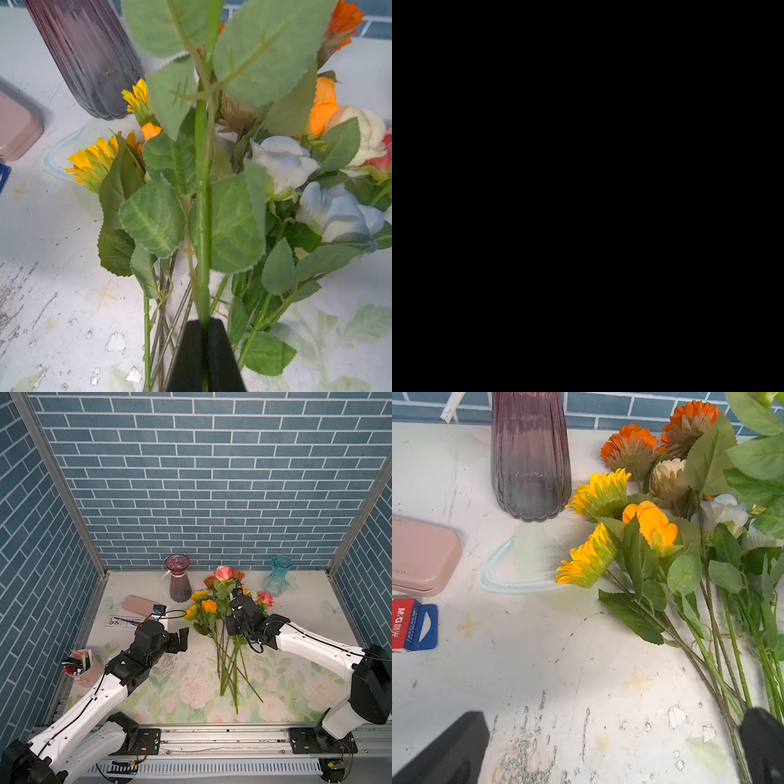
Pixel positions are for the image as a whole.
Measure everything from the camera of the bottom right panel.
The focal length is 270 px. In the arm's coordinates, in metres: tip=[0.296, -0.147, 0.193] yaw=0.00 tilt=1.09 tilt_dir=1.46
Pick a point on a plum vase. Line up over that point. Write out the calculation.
Plum vase: at (530, 439)
Spot straight below the gripper: (569, 742)
Gap right in the picture ≈ -0.072 m
Gap up in the picture ≈ 0.242 m
Picture right, in the arm's axes = (cos(yaw), sin(yaw)) = (cos(0.00), sin(0.00)) = (1.000, 0.000)
Picture up, in the arm's axes = (-sin(yaw), cos(yaw)) = (0.000, 1.000)
Move = gap right · picture right + gap up · picture up = -0.072 · (1.000, 0.000) + 0.242 · (0.000, 1.000) = (-0.072, 0.242) m
New position = tip + move = (0.296, -0.147) + (-0.072, 0.242) = (0.224, 0.095) m
Distance to move = √((-0.072)² + 0.242²) = 0.252 m
Lined up before moving (within 0.02 m)? 0.252 ≥ 0.02, so no
